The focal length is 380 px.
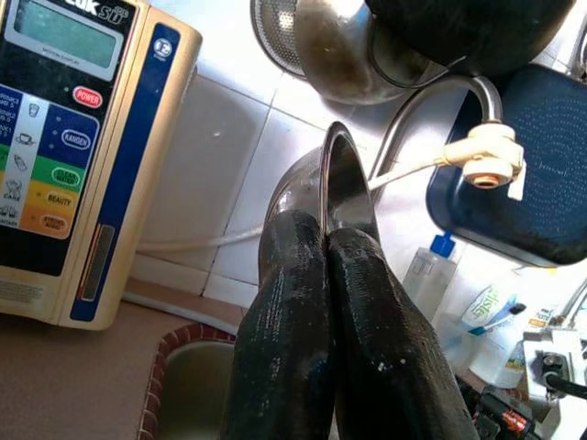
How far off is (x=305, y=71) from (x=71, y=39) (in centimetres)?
24.2

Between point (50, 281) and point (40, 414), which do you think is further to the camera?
point (50, 281)

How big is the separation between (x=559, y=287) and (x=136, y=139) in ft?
2.16

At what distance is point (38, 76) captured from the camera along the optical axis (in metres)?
0.26

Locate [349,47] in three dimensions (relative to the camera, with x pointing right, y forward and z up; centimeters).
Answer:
(5.7, 37.6, 17.6)

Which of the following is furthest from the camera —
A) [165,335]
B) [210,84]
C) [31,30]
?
[210,84]

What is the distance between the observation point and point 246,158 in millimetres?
496

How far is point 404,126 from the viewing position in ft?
1.74

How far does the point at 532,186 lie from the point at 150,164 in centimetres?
51.2

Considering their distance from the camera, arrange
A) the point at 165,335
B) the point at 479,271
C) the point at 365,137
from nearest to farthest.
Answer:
the point at 165,335, the point at 365,137, the point at 479,271

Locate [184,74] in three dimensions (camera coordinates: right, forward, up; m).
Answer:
(-0.087, 0.293, 0.115)

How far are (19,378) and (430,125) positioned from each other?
21.68 inches

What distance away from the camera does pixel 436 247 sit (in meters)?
0.56

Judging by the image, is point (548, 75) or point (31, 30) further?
point (548, 75)

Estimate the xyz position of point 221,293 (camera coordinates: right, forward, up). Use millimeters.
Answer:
(-104, 527, -107)

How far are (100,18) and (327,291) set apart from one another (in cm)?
29.1

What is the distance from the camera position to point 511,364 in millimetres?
608

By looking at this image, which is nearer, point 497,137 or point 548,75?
point 497,137

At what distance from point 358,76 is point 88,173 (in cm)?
28.1

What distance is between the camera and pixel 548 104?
19.98 inches

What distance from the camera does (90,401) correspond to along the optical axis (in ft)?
0.93

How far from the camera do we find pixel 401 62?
1.295ft

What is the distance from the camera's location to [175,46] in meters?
0.28
